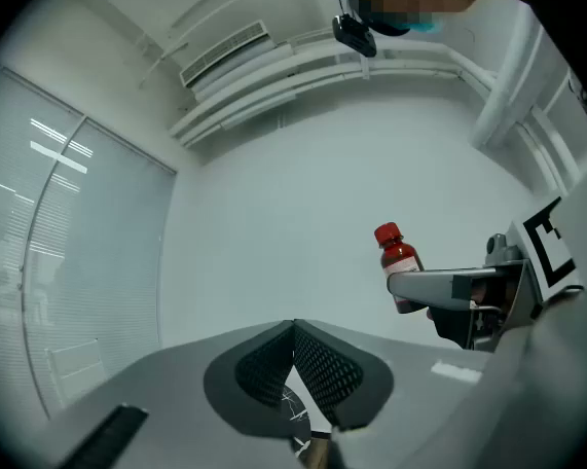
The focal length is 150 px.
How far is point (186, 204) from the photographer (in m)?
1.513

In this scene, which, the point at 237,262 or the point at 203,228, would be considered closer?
the point at 237,262

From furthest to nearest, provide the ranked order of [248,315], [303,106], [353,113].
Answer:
1. [303,106]
2. [353,113]
3. [248,315]

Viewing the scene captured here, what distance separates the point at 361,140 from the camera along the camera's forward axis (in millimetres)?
1042

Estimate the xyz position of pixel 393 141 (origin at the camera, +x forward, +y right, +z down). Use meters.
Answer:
(0.944, 0.739, -0.702)

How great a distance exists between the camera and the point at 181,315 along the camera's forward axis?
120.1 cm

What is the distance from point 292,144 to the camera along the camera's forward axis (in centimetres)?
127.1

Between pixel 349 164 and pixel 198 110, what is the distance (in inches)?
59.76

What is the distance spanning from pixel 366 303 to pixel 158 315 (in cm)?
165.9

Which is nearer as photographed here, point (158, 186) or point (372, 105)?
point (372, 105)

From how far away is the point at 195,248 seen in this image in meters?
1.380

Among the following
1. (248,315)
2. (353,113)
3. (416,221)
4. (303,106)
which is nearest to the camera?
(416,221)

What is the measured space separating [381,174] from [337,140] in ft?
1.542

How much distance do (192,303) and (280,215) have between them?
1.154 meters

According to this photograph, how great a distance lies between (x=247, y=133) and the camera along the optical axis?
5.195 ft

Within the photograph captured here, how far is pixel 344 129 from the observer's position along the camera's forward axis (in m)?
1.126

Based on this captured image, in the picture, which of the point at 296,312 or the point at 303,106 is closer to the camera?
the point at 296,312

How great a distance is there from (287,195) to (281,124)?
891 mm

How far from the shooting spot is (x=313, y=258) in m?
0.957

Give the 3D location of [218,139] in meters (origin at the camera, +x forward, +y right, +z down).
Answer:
(1.823, -1.022, -1.304)

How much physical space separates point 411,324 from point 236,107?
2153 mm

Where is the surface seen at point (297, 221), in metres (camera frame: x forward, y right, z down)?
(1.060, 0.028, -0.089)

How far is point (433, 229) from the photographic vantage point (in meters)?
0.718
